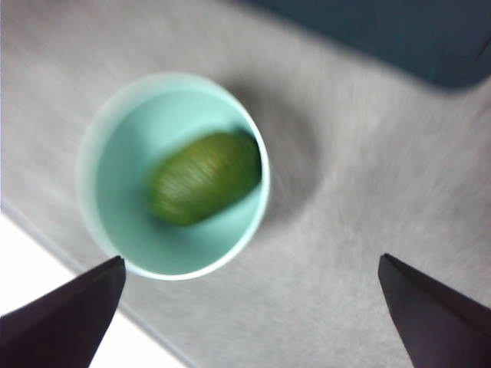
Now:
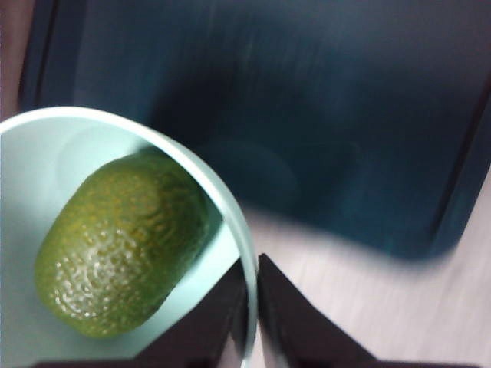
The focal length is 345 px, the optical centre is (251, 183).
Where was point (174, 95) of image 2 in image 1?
out of view
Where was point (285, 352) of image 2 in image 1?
on the gripper
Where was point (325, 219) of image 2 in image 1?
[381, 48]
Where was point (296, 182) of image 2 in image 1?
[362, 15]
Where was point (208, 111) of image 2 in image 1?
out of view
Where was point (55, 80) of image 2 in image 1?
out of view
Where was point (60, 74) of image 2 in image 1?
out of view
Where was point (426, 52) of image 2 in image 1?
out of view
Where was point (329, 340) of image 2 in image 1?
on the gripper
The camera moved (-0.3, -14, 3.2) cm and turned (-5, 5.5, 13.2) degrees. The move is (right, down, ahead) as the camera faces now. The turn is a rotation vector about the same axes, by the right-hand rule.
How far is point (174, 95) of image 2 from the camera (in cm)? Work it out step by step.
Match in image 1: out of view, so can't triangulate
Estimated depth ≈ 19.8 cm
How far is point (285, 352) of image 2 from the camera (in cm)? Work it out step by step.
Match in image 1: it moves with the camera, so can't triangulate
Estimated depth ≈ 7.3 cm
